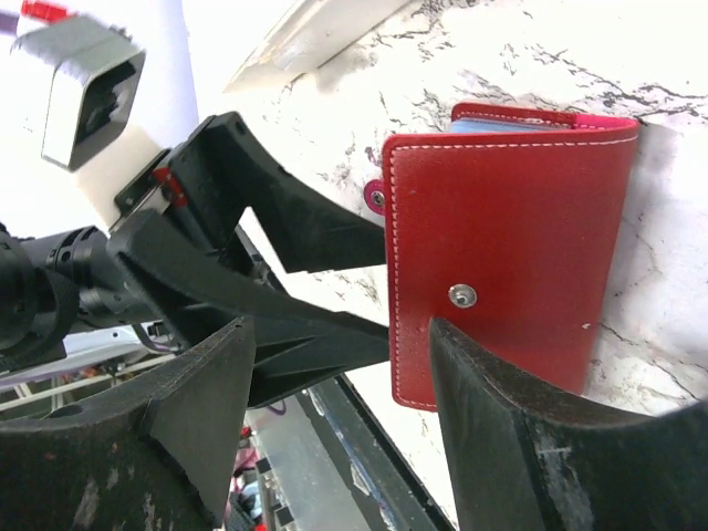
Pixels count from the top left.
- lateral offset of the red card holder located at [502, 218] from the gripper fingers? Measure in inches.
= 1.9 to the right
- How far is it, along the gripper's heading, from the fingertips to the red card holder? Measure in inches. Just the number.
= 0.5
